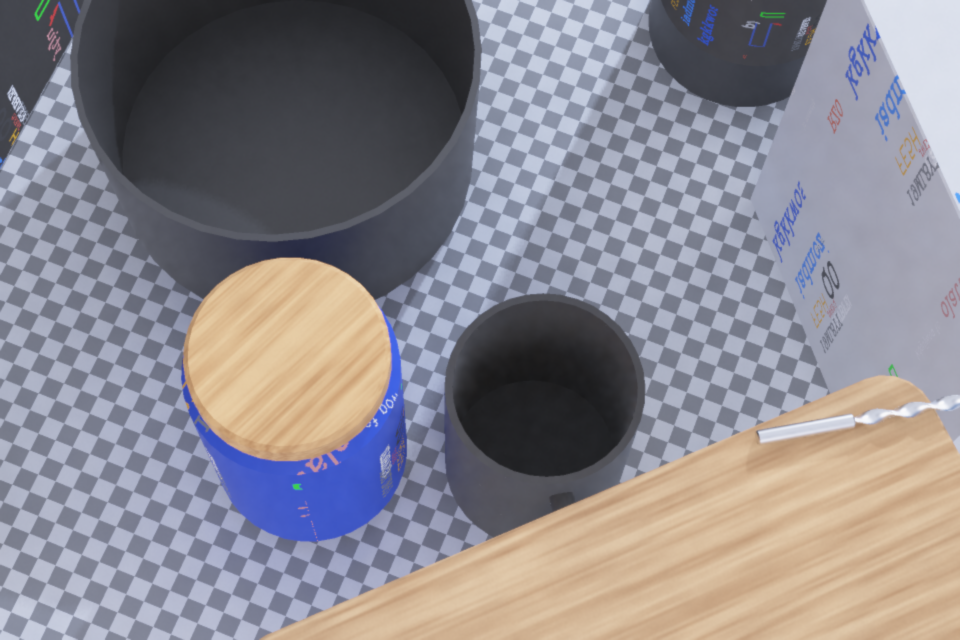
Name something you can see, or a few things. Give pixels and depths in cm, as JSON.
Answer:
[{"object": "jar", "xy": [297, 397], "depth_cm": 63.3}]

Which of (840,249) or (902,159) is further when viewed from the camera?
(840,249)

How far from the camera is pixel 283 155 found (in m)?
0.807

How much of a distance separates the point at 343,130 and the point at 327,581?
21.1cm

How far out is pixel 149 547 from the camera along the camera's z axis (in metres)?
0.746

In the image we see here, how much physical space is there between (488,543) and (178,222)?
0.255m

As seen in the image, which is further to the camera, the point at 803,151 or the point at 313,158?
the point at 313,158

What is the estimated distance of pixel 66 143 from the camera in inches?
31.97

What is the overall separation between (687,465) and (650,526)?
0.021 metres

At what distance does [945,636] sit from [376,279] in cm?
34.3

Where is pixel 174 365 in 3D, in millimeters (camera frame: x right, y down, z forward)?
(-135, 20, 775)

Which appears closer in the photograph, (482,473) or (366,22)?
(482,473)

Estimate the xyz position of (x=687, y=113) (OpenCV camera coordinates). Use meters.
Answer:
(0.098, -0.097, 0.823)

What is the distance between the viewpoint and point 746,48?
30.45 inches

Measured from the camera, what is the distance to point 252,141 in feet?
2.656

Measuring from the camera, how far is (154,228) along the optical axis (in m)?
0.725

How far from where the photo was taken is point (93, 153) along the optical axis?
2.659ft

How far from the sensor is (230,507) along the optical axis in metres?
0.752
